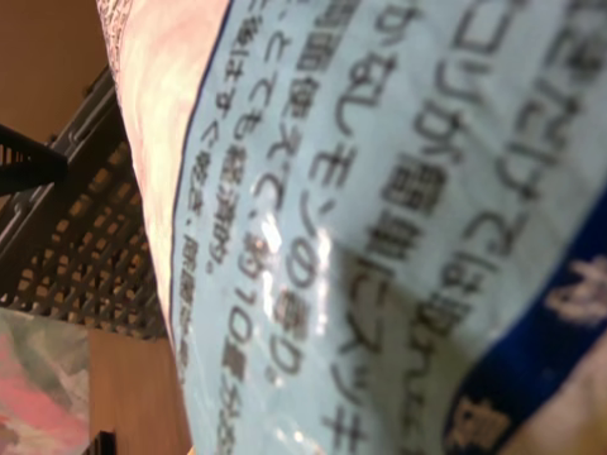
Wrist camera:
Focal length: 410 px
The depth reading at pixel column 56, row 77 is 691 millimeters.
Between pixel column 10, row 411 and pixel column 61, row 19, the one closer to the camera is pixel column 61, row 19.
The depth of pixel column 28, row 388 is 888 millimeters.
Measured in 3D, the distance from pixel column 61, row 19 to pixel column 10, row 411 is 827 millimeters.
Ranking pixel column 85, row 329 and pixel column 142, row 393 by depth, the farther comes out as pixel column 85, row 329.
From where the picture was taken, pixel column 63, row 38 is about 677 millimeters away.
